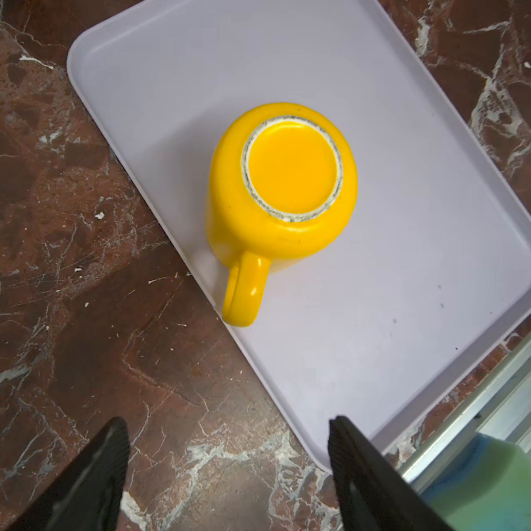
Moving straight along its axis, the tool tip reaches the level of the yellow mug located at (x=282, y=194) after 8.3 cm.
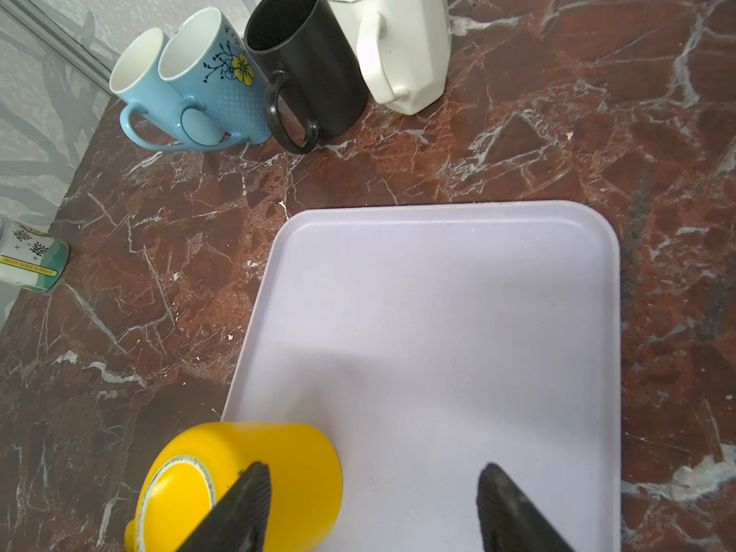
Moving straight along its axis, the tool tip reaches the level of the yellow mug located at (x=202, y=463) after 4.7 cm.
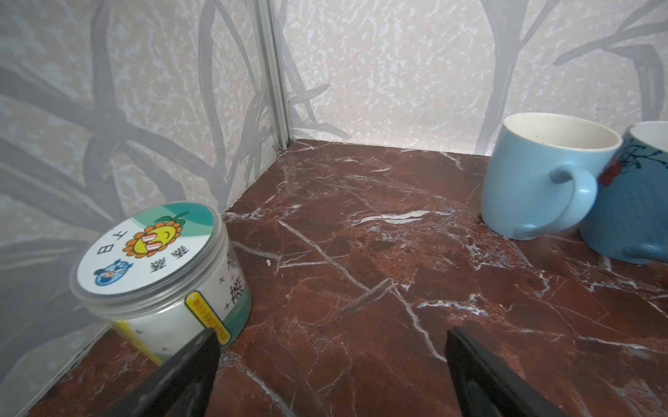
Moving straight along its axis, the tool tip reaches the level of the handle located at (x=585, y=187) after 9.0 cm.
